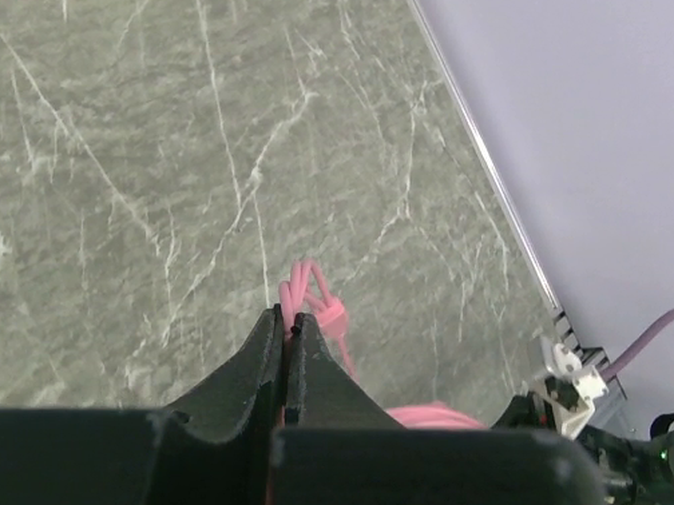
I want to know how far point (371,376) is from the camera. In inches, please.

24.1 in.

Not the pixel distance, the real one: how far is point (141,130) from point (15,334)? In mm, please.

233 mm.

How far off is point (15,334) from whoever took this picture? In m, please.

0.433 m.

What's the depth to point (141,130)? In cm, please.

53.4 cm.

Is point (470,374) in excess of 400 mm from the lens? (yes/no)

Yes.

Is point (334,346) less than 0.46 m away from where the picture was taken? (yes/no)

No.

